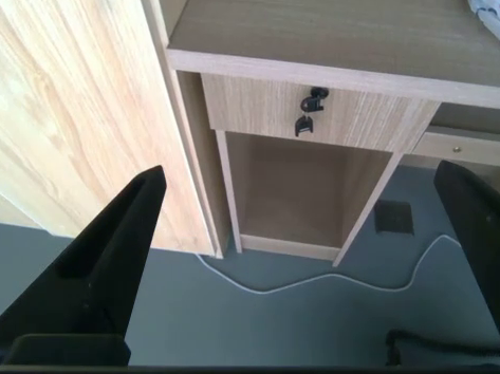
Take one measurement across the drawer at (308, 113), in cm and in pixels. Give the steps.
Actual size ~ 28.8 cm
Edges: (206, 101), (425, 127)
Size in the image = sqrt((425 - 206)**2 + (127 - 101)**2) = 221 px
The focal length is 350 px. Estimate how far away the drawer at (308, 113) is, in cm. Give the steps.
Depth = focal length * actual size / size in the image = 350 * 28.8 / 221 = 45.6 cm
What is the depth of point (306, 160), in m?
0.980
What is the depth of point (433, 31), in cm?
40.9
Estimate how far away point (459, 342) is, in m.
0.888
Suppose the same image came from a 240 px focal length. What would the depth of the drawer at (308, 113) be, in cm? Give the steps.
Depth = focal length * actual size / size in the image = 240 * 28.8 / 221 = 31.3 cm
